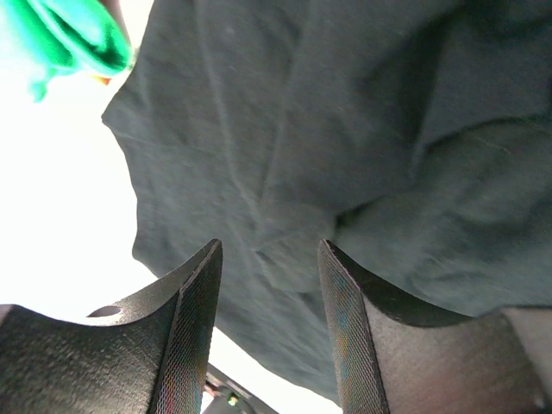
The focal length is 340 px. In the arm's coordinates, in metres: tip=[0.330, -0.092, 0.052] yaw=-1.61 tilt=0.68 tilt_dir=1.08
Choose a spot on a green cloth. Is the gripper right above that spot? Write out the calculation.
Green cloth: at (65, 36)
Where the gripper would land: (294, 227)
Offset right in the picture ≈ -0.131 m
Offset up in the picture ≈ 0.075 m
Picture right, in the arm's axes = (cos(yaw), sin(yaw)) = (cos(-1.61), sin(-1.61)) = (-0.039, -0.999)
Picture up, in the arm's axes = (-sin(yaw), cos(yaw)) = (0.999, -0.039)
Move = offset right × picture right + offset up × picture up = -0.131 × (-0.039, -0.999) + 0.075 × (0.999, -0.039) = (0.080, 0.128) m
Goal = tip + move = (0.330, -0.092) + (0.080, 0.128) = (0.410, 0.036) m
Distance to move = √(0.080² + 0.128²) = 0.151 m
Lined up (within 0.02 m)? 0.151 ≥ 0.02, so no
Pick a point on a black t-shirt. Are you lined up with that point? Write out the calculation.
Black t-shirt: at (380, 127)
Where the gripper would land: (294, 227)
Offset right in the picture ≈ 0.034 m
Offset up in the picture ≈ 0.058 m
Picture right, in the arm's axes = (cos(yaw), sin(yaw)) = (cos(-1.61), sin(-1.61)) = (-0.039, -0.999)
Picture up, in the arm's axes = (-sin(yaw), cos(yaw)) = (0.999, -0.039)
Move = offset right × picture right + offset up × picture up = 0.034 × (-0.039, -0.999) + 0.058 × (0.999, -0.039) = (0.057, -0.036) m
Goal = tip + move = (0.330, -0.092) + (0.057, -0.036) = (0.387, -0.128) m
Distance to move = √(0.057² + (-0.036)²) = 0.067 m
Lined up (within 0.02 m)? 0.067 ≥ 0.02, so no
